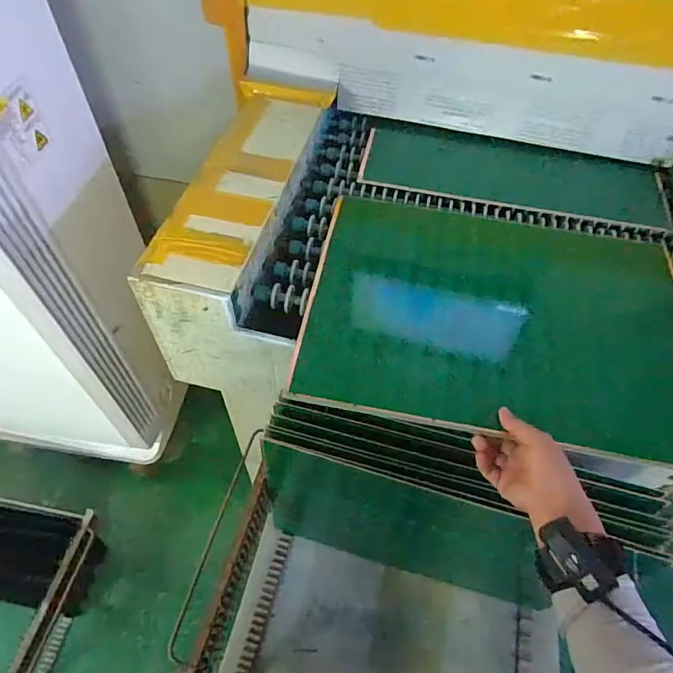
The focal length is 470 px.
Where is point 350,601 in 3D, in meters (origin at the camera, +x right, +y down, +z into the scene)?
(0.027, 0.522, 0.909)

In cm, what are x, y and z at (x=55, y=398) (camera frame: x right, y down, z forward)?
(-101.5, 22.6, 166.9)

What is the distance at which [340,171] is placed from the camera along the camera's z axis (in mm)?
923

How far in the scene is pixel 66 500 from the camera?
1.551 meters

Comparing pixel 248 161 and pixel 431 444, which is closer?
pixel 431 444

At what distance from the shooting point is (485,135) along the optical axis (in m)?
1.042

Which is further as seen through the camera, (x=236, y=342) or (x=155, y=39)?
(x=155, y=39)

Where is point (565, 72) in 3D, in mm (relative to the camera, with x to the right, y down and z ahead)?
(428, -494, 894)

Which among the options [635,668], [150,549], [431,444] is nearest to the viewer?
[635,668]

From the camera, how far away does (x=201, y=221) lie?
2.312ft

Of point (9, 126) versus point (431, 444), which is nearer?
point (431, 444)

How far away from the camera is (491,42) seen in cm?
90.7

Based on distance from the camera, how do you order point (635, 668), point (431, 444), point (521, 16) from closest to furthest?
point (635, 668), point (431, 444), point (521, 16)

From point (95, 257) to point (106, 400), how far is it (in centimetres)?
35.7

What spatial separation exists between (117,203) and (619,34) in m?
1.082

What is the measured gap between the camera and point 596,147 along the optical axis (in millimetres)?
972

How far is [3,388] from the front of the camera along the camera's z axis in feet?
5.083

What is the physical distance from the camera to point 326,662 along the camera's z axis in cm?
85.8

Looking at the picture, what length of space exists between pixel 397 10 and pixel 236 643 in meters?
1.231

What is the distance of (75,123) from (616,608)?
1098mm

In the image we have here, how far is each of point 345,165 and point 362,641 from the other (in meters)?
0.916

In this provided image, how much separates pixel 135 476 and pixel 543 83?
61.94 inches

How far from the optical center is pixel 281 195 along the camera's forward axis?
77.4 cm
